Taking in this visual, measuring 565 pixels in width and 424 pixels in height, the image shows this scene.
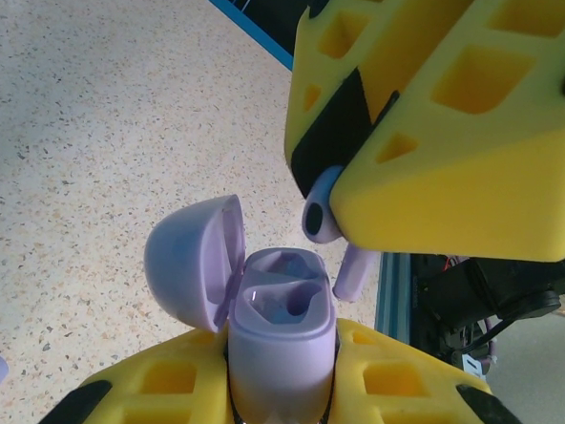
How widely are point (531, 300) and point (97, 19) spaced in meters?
0.490

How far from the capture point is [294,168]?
73 millimetres

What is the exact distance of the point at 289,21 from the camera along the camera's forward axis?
0.584 metres

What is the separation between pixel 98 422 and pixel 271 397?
2.7 cm

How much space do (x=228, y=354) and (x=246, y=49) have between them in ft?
1.692

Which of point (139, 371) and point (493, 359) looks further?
point (493, 359)

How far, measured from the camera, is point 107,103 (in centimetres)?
31.3

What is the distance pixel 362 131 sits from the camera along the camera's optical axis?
77 mm

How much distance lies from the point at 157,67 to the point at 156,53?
0.069 ft

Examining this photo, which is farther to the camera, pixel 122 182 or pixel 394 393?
pixel 122 182

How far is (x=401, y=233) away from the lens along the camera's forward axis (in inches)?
2.52

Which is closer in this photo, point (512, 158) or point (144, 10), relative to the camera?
point (512, 158)

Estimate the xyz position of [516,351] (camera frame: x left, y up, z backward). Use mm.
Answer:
(-323, -193, -515)

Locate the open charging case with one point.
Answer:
(282, 346)

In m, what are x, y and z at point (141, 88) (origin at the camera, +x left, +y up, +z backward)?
(0.134, 0.117, -0.347)

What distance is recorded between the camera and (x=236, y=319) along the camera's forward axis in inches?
2.59

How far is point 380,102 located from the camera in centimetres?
7.6

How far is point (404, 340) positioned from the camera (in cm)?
37.5
